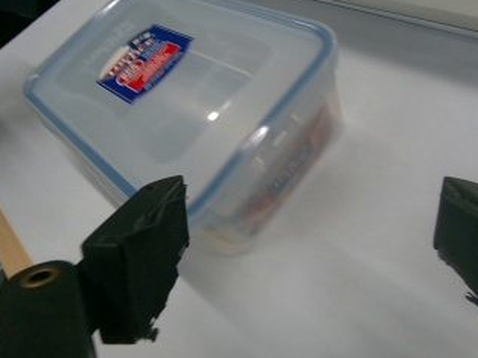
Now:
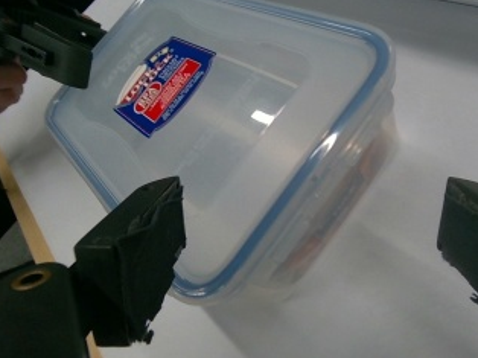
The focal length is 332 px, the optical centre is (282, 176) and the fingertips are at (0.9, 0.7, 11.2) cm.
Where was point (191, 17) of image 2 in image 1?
[170, 10]
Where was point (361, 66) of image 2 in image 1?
[310, 51]
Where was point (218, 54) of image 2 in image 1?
[195, 40]
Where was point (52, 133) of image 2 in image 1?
[32, 104]
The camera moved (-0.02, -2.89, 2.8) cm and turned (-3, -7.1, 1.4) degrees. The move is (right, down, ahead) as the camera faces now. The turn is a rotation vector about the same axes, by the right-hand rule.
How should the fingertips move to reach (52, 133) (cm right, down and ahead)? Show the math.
Match in image 1: (32, 104)
Lens distortion: small
Without the rotation = (32, 104) rotated by (3, 7.1, -1.4) degrees = (87, 97)
Disparity in y = 97 - 133 = -36 px
Pixels from centre = 97 - 176 = -79 px
Depth = (focal length * move down - pixels from centre * move ahead) / disparity = (332 * (-2.89) - (-79) * 2.8) / (-36) = (-959.48 - (-221.2)) / (-36) = -738.28 / (-36) = 20.5 cm
Right of the camera ~ -14.4 cm
Down from the camera ~ -2.7 cm
Offset = (right, down, depth) - fingertips = (-14.4, -2.7, 20.5) - (0.9, 0.7, 11.2) = (-15.3, -3.4, 9.3) cm
Between the fingers? no
